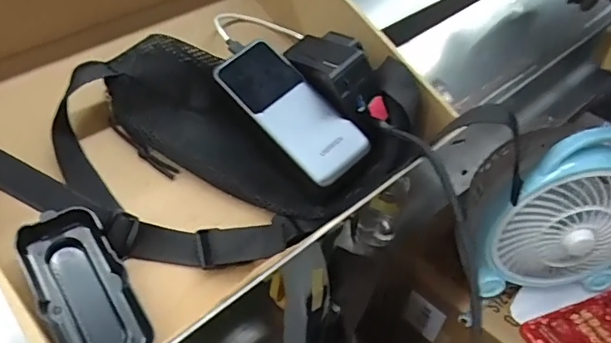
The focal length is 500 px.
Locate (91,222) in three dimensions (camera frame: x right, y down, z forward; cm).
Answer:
(-14.2, 3.4, 32.6)

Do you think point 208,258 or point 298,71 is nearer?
point 208,258

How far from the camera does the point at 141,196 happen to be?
1.222 ft

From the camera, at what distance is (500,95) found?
0.574m

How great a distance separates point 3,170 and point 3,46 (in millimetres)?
151

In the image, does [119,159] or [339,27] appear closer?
[119,159]

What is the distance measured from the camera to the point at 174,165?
1.263 ft

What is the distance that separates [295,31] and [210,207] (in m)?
0.201

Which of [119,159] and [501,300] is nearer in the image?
[119,159]

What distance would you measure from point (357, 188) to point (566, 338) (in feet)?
1.483

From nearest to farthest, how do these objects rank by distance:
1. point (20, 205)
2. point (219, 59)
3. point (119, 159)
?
point (20, 205), point (119, 159), point (219, 59)

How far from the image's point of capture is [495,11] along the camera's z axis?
661mm

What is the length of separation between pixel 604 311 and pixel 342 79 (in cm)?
56.9

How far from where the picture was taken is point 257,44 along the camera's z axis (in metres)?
0.400

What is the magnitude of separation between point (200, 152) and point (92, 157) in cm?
8.1

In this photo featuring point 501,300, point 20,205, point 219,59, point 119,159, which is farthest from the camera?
point 501,300

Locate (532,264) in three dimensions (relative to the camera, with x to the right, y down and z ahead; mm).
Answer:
(292, 120, 667)

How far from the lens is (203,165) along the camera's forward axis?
0.385 meters

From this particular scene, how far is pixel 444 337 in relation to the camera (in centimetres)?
76.3

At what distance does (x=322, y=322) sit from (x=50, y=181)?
35.9 centimetres

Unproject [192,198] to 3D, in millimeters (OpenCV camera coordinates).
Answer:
(-88, 21, 385)

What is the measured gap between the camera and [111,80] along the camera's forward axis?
367mm

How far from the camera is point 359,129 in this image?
0.369m
